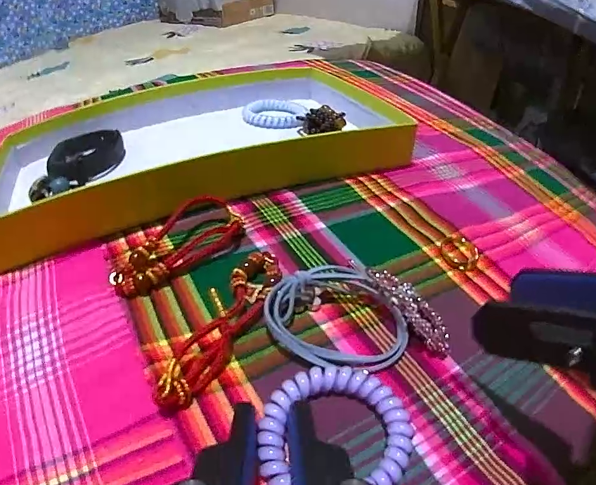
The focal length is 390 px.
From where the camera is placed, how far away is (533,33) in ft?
3.079

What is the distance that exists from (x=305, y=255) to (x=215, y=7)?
1.421 metres

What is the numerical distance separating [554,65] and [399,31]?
1.738 ft

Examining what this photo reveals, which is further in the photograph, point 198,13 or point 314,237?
point 198,13

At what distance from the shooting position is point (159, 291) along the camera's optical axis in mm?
162

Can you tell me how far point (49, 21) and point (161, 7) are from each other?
0.490m

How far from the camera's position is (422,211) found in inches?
8.75

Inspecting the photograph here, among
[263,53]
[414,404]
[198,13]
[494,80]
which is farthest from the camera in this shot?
[198,13]

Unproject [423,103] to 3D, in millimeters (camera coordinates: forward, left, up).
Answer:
(389, -135, 153)

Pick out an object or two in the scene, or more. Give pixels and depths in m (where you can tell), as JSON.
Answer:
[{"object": "pink bead bracelet", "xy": [415, 303]}, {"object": "lilac spiral hair tie", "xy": [377, 404]}, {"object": "yellow tray", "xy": [212, 182], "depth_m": 0.203}, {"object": "grey cord bracelet", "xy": [339, 322]}, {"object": "dark desk", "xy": [593, 55]}, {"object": "black band", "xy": [85, 157]}]

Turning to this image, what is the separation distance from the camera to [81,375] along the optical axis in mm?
126

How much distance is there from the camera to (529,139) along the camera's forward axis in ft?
3.894

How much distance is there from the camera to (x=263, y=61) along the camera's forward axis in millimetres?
783

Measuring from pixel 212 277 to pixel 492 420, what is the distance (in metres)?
0.132

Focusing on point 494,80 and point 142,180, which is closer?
point 142,180

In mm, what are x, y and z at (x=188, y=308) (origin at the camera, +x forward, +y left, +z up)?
(156, 46, -27)

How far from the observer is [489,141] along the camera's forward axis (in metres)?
0.332

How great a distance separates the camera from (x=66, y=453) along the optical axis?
0.332 feet
